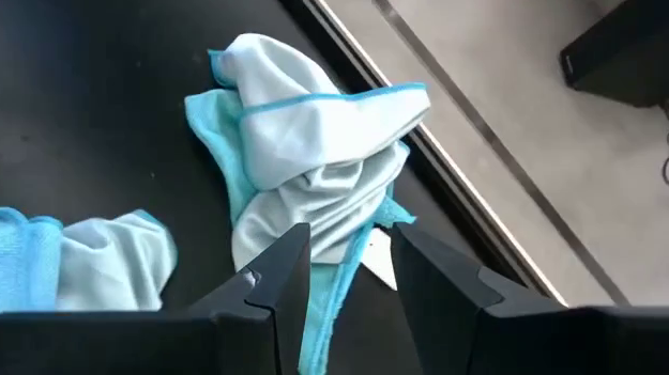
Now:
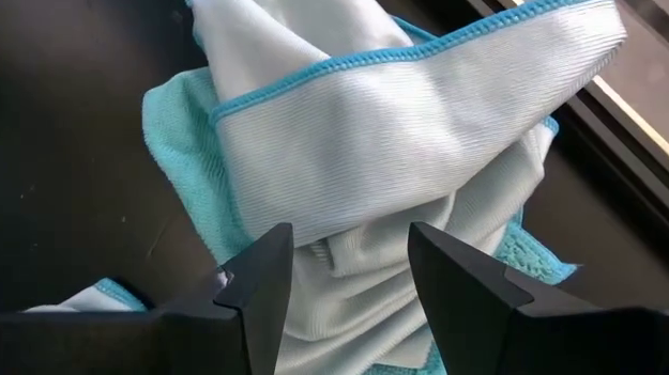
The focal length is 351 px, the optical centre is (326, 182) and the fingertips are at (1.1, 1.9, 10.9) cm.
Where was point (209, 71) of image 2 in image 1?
[239, 90]
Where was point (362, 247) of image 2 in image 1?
[321, 178]
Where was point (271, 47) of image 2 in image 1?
[280, 83]
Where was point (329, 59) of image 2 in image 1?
[310, 93]
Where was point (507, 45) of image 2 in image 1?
[386, 102]
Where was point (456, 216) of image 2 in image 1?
[362, 179]
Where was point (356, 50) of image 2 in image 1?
[321, 92]
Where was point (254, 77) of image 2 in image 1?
[268, 96]
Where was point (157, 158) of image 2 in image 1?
[200, 134]
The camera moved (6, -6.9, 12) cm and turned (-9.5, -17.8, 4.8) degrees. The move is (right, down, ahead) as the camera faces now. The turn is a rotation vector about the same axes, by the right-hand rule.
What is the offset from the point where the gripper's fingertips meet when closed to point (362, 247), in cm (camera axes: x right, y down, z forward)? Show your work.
Match in image 1: (321, 178)
Lens distortion: small
Corrected for the turn = (321, 178) rotated by (9.5, 17.8, -4.8) degrees = (431, 113)
Parallax in y = 113 − 247 = -134 px
Pixels from centre = 113 − 182 = -69 px
Depth = (focal length × move down − pixels from centre × move ahead) ÷ parallax = (351 × (-6.9) − (-69) × 12) ÷ (-134) = (-2421.9 − (-828)) ÷ (-134) = -1593.9 ÷ (-134) = 11.9 cm
Right of the camera = (x − centre x) × depth ÷ focal length = (362 − 326) × 11.9 ÷ 351 = 1.2 cm
Down from the camera = (y − centre y) × depth ÷ focal length = (247 − 182) × 11.9 ÷ 351 = 2.2 cm
From the fingertips = (right, down, depth) − fingertips = (1.2, 2.2, 11.9) − (1.1, 1.9, 10.9) = (0.1, 0.3, 1.0) cm
If I closed now, would that point be between the fingertips? maybe
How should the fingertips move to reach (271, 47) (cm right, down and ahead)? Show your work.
Match in image 1: (280, 83)
Lens distortion: small
Corrected for the turn = (280, 83) rotated by (9.5, 17.8, -4.8) degrees = (379, 15)
Parallax in x = 379 − 271 = 108 px
Pixels from centre = 379 − 326 = 53 px
Depth = (focal length × move right − pixels from centre × move ahead) ÷ parallax = (351 × 6 − 53 × 12) ÷ 108 = (2106 − 636) ÷ 108 = 1470 ÷ 108 = 13.6 cm
Right of the camera = (x − centre x) × depth ÷ focal length = (271 − 326) × 13.6 ÷ 351 = -2.1 cm
Down from the camera = (y − centre y) × depth ÷ focal length = (47 − 182) × 13.6 ÷ 351 = -5.2 cm
From the fingertips = (right, down, depth) − fingertips = (-2.1, -5.2, 13.6) − (1.1, 1.9, 10.9) = (-3.2, -7.1, 2.7) cm
If I closed now, would that point be between the fingertips? no
